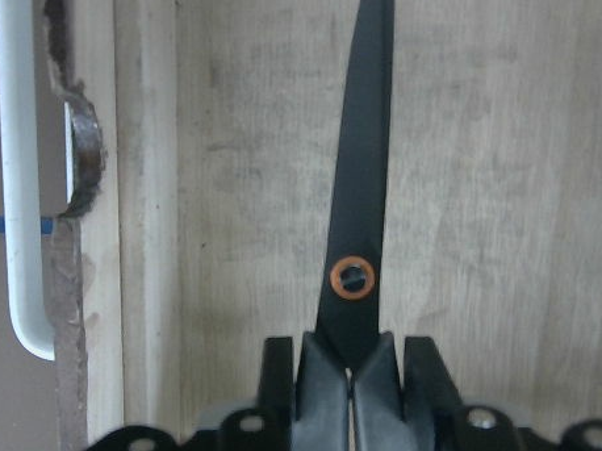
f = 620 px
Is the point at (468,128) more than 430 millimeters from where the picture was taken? No.
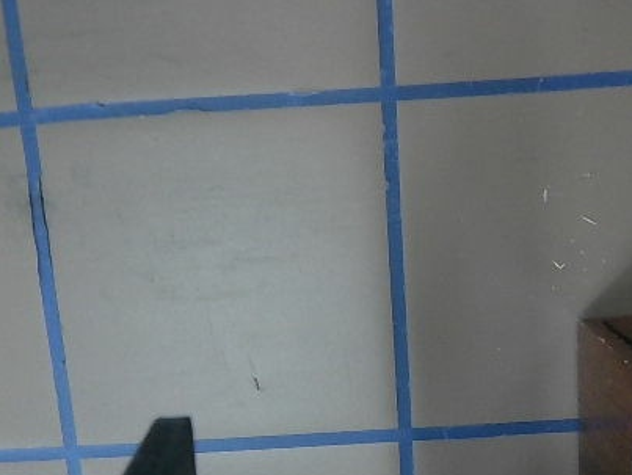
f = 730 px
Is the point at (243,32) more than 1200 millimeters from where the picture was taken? No.
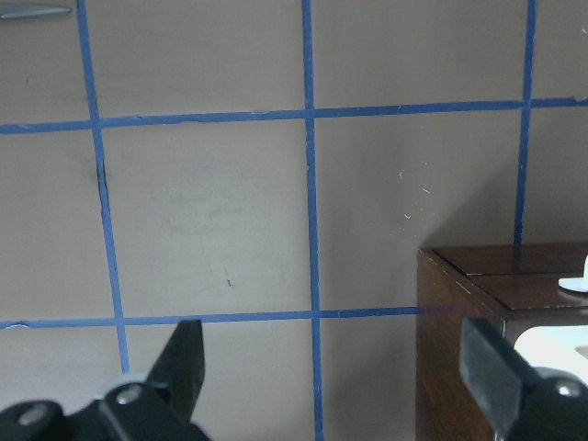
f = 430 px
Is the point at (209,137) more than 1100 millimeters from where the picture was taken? No.
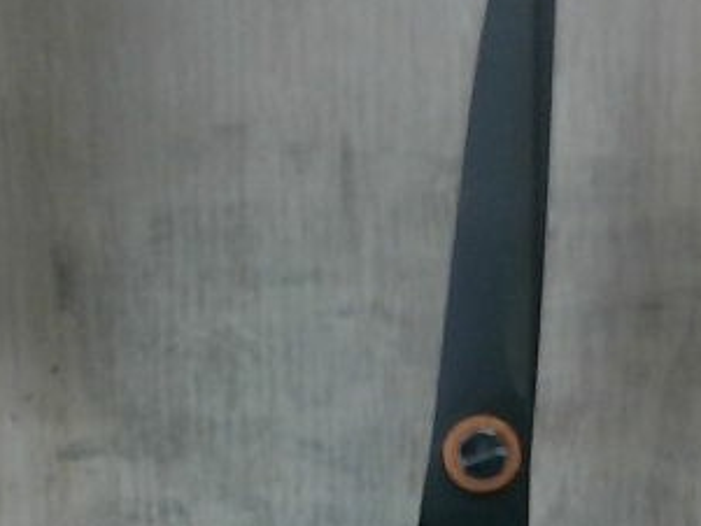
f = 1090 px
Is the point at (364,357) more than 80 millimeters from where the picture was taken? Yes.
